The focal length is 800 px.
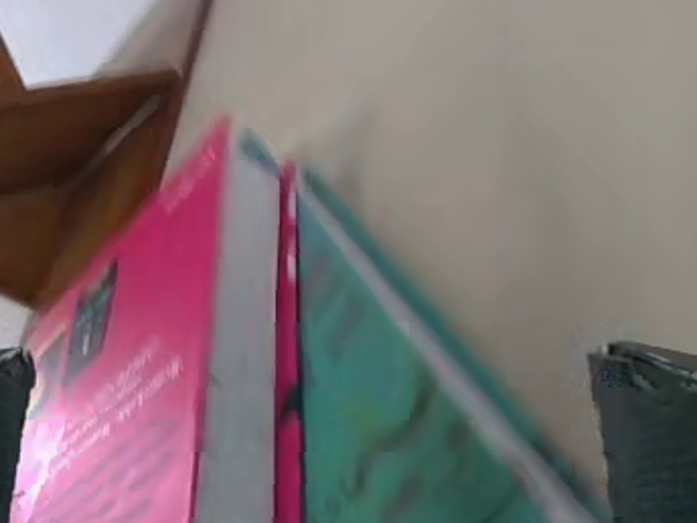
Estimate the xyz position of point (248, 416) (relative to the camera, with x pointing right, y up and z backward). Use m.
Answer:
(-0.026, -0.041, -0.208)

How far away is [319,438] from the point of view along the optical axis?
21.2cm

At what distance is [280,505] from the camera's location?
0.199 m

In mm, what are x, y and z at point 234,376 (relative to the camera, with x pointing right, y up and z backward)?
(-31, -31, -213)

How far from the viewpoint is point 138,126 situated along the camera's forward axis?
0.576 metres

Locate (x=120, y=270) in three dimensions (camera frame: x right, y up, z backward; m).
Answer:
(-0.088, -0.003, -0.301)

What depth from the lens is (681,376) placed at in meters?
0.086

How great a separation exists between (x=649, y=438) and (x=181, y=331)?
162 millimetres

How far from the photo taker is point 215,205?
0.847 ft

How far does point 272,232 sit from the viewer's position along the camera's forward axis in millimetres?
267

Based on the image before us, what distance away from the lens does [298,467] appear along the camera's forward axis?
208 mm

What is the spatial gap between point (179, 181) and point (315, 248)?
0.221 feet

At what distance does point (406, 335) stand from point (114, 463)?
92 mm

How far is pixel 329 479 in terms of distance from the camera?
200 mm

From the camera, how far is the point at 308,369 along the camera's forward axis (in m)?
0.233

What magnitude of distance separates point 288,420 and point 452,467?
0.210 feet
